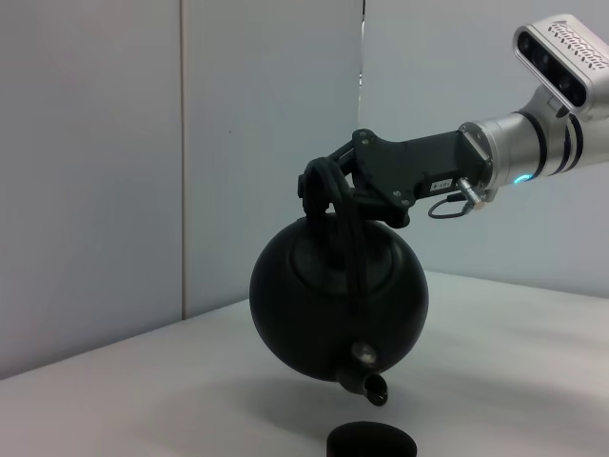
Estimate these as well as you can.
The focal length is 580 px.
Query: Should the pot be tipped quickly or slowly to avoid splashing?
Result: Slowly
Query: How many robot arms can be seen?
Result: Just one
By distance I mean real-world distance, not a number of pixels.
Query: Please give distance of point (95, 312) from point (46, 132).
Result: My estimate is 6.6 inches.
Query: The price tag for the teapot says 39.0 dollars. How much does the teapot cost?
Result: The teapot costs 39.0 dollars.
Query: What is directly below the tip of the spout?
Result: A black cup
